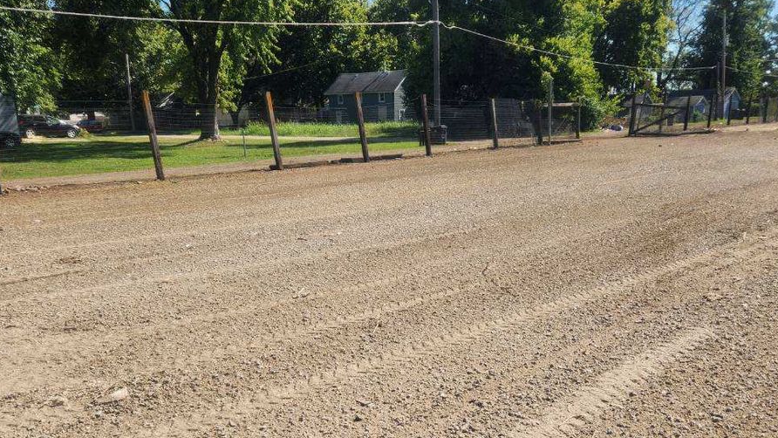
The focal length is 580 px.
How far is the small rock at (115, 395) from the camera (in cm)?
314.5
